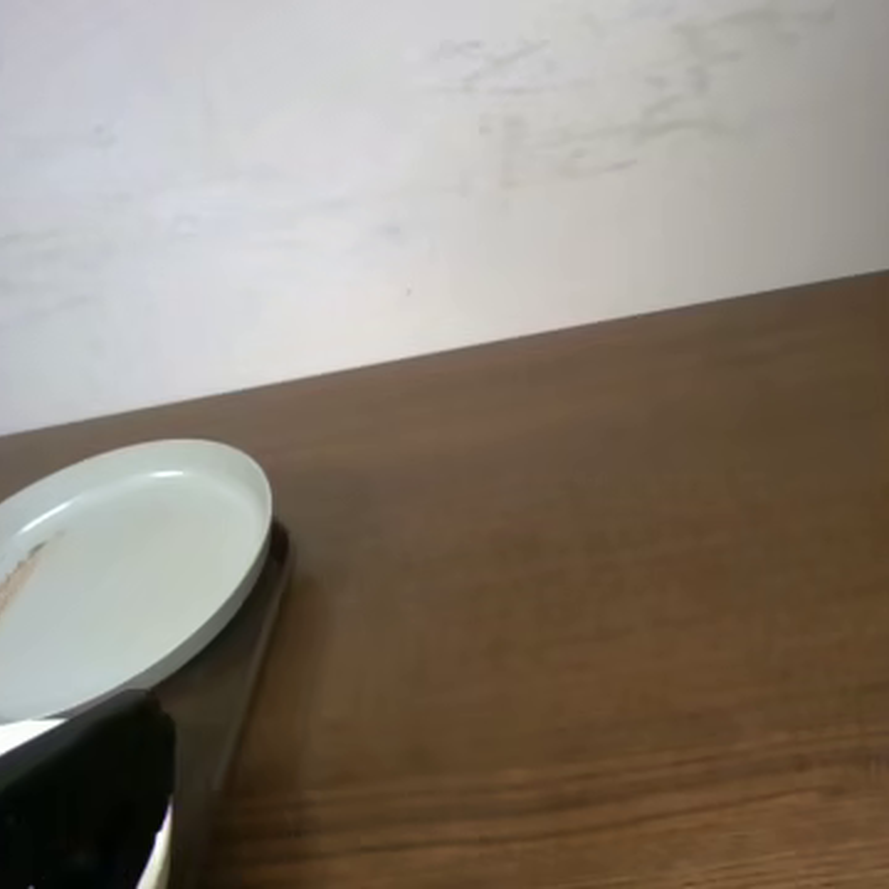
How far the fingers are from the mint plate near (80, 581)? Measure in cm. No need to be exact.
41 centimetres.
